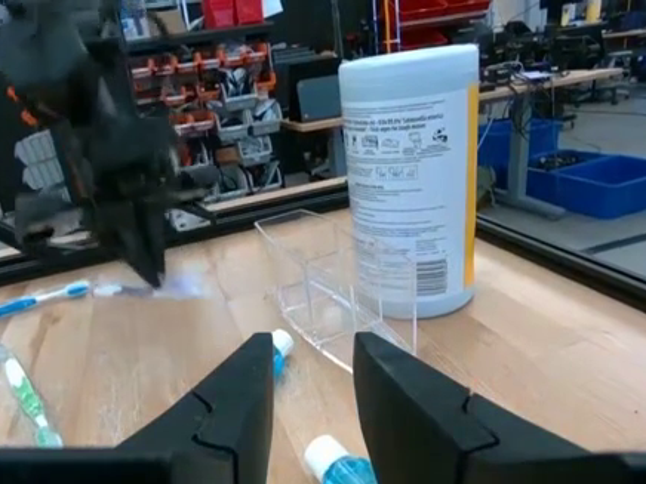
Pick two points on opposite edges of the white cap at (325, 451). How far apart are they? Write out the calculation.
Physical span ≈ 2.2 cm
Endpoints: (309, 469), (336, 441)
Span in pixels = √((336 - 309)² + (469 - 441)²) = 39 px
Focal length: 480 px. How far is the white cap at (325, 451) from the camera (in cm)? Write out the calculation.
Depth = focal length × physical span / span in pixels = 480 × 2.2 / 39 = 27.1 cm
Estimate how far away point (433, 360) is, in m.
0.360
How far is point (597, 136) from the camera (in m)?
4.142
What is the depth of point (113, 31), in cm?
43.4
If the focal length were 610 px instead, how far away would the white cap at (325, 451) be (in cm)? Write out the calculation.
Depth = focal length × physical span / span in pixels = 610 × 2.2 / 39 = 34.4 cm
